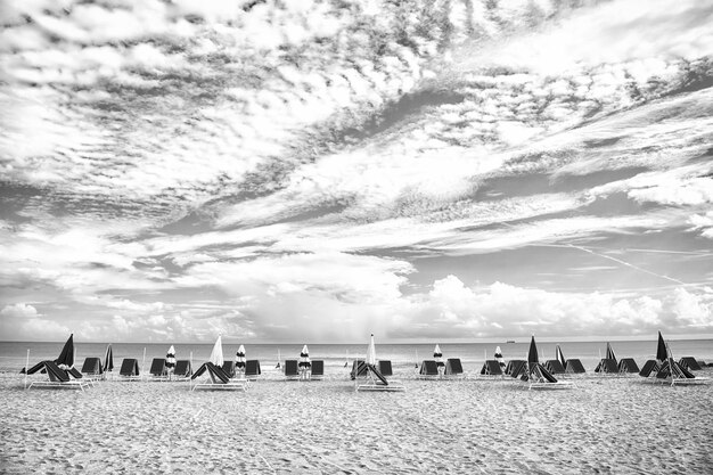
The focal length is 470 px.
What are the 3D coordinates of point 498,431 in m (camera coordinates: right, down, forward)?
(2.76, 3.77, 9.16)

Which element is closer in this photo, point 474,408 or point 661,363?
point 474,408

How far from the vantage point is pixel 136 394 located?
1498 cm

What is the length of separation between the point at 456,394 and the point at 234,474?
10.4m

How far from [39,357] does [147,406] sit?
63.6 m

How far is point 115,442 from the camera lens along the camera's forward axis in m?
7.97

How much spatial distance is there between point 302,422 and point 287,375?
405 inches

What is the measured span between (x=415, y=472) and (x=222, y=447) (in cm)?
333

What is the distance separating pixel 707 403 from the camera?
12219 mm

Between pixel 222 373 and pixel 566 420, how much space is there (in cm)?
1102

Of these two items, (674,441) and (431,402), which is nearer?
(674,441)

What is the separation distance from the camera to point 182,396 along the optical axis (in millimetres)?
14539

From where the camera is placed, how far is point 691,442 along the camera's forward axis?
7.97 metres

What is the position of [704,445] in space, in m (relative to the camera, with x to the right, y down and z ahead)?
(5.68, 3.40, 7.70)

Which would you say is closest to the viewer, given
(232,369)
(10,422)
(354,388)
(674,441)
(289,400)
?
(674,441)

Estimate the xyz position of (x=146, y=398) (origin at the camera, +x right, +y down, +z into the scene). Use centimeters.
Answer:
(-632, 483, 1416)

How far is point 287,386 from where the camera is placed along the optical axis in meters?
18.1

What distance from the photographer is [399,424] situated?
10000 mm

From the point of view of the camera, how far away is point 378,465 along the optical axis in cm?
681

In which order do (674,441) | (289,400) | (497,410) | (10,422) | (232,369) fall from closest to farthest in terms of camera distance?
(674,441), (10,422), (497,410), (289,400), (232,369)

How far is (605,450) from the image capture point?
757 cm

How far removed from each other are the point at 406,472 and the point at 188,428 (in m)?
4.97

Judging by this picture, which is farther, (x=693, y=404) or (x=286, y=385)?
(x=286, y=385)
